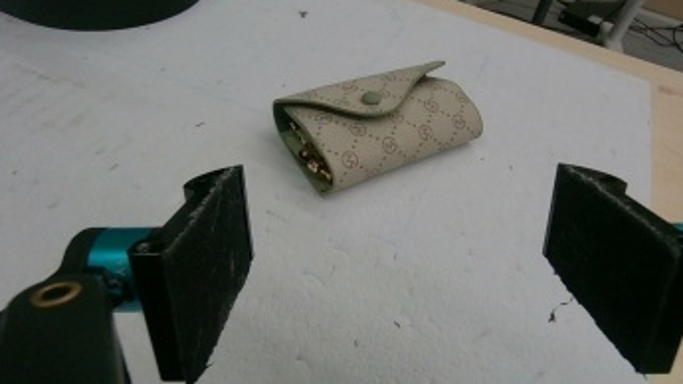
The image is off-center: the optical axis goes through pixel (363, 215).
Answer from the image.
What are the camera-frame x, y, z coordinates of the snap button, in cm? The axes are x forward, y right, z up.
(22.2, 0.4, 6.0)
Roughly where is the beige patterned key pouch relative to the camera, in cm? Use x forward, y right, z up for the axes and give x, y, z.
(21.8, -0.2, 4.5)
